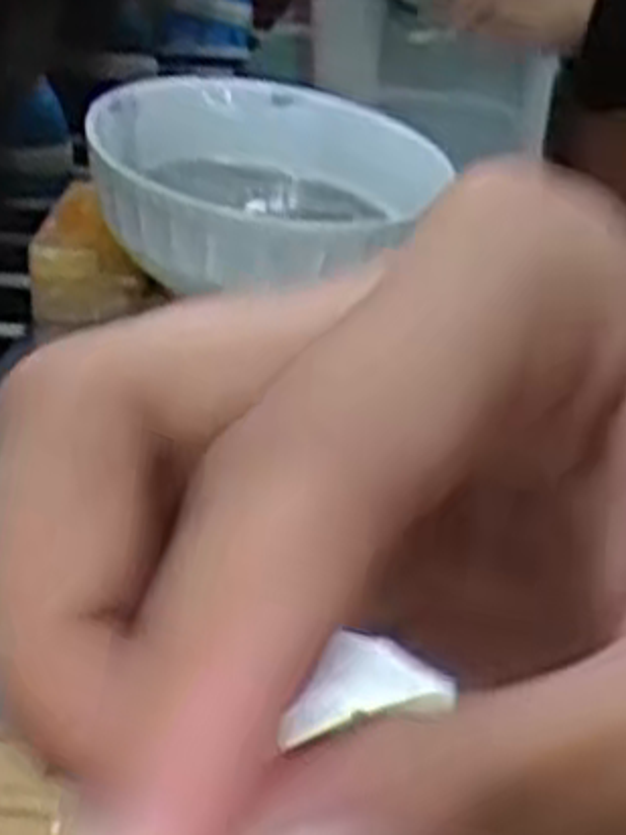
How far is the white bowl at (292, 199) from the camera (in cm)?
71.7
